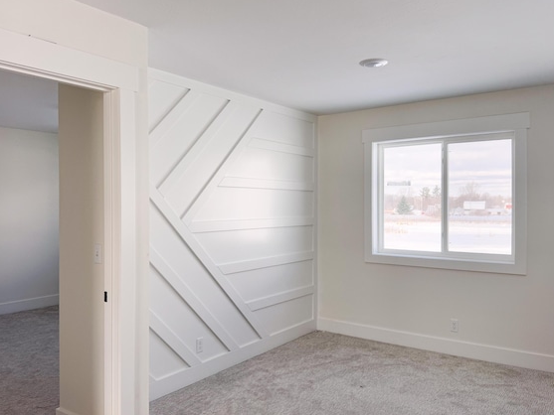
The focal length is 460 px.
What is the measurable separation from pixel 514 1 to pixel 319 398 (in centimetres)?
278

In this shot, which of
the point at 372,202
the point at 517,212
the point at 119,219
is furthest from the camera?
the point at 372,202

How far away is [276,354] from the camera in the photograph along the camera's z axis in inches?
170

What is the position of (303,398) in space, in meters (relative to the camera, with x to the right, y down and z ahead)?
(0.20, 1.40, 3.31)

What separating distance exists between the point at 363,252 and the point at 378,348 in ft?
3.24

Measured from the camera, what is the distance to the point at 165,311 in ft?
11.4

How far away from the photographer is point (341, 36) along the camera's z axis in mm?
2692

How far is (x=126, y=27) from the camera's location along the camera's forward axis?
2499 mm

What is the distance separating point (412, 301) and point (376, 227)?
833 mm

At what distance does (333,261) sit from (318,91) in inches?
77.2

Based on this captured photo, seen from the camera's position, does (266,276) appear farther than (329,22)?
Yes

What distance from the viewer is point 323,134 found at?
202 inches

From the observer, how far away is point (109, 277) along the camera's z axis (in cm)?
249

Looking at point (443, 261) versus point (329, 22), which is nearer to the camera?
point (329, 22)

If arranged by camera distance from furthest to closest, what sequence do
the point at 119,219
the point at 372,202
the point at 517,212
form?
1. the point at 372,202
2. the point at 517,212
3. the point at 119,219

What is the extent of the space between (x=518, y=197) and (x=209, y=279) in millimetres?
2767

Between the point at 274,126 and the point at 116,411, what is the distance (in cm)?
295

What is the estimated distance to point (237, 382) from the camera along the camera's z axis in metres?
3.64

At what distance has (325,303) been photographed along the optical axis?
5141mm

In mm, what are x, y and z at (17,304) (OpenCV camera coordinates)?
(-3482, 1302, 6150)

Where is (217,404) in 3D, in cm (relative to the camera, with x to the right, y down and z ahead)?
(-42, 140, 324)

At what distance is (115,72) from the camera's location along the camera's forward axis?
243 cm

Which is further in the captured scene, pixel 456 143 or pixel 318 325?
pixel 318 325
